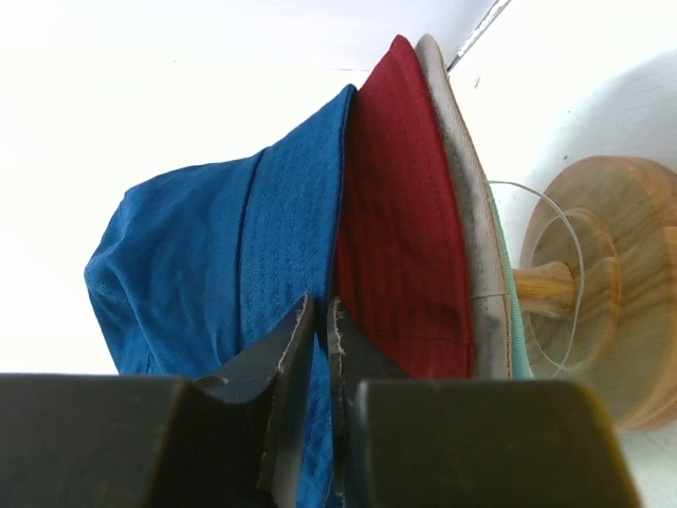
<question>How far into the scene is the wooden stand located at (572, 287), counting from the camera?
A) 23.1 cm B) 10.9 cm C) 48.8 cm</question>
<answer>A</answer>
<question>What is the depth value of pixel (123, 313)?
A) 12.9 cm B) 21.4 cm</question>
<answer>B</answer>
<question>Could you estimate how far pixel (68, 138) is from the camera?
A) 165.2 cm B) 83.8 cm C) 42.5 cm D) 325.9 cm</question>
<answer>B</answer>
<question>How far are the wooden stand located at (572, 287) and pixel (123, 313) from each other?
A) 24.4 cm B) 7.8 cm C) 43.4 cm D) 13.8 cm</question>
<answer>A</answer>
<question>Estimate how far from the lens pixel (236, 37) is.
A) 100.3 cm B) 68.8 cm</question>
<answer>B</answer>
<question>Find the depth of pixel (519, 42).
A) 19.7 cm B) 78.6 cm C) 157.0 cm D) 39.4 cm</question>
<answer>D</answer>
